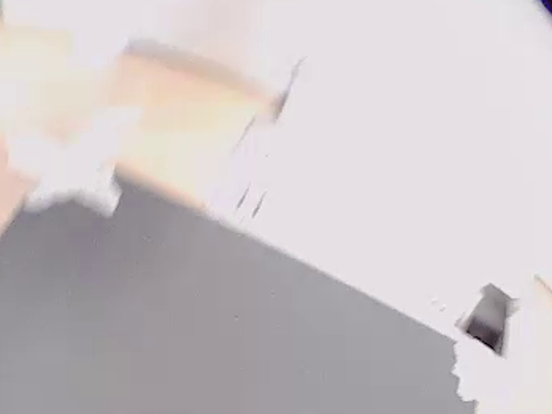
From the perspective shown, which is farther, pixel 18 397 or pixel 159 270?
pixel 159 270

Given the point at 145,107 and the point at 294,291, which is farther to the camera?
the point at 145,107

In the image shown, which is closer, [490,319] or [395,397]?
[395,397]

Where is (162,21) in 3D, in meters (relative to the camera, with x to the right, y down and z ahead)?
(-0.088, -0.167, 0.341)

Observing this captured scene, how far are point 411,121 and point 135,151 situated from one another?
0.22m

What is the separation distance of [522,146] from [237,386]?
0.31 m

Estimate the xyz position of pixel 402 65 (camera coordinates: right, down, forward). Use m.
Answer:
(0.105, -0.115, 0.305)

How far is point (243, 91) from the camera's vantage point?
402mm

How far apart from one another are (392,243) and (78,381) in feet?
0.94

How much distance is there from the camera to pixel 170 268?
285mm

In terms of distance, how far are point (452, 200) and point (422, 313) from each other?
11.1cm

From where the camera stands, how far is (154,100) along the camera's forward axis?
366mm

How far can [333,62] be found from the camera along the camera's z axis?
1.079ft

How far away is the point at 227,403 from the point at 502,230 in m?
0.30

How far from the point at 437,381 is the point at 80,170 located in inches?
12.45

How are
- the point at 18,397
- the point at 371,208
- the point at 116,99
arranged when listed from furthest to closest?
the point at 371,208
the point at 116,99
the point at 18,397

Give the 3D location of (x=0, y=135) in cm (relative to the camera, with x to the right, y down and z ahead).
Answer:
(-22.1, -7.0, 30.7)

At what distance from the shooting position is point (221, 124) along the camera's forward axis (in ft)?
1.21

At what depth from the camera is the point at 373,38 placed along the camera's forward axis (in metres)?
0.30

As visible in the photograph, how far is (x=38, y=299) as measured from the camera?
0.25m

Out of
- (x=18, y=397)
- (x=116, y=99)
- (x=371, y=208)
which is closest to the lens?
(x=18, y=397)

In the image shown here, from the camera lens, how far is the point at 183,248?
0.30 meters

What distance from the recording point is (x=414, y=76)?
30.8cm
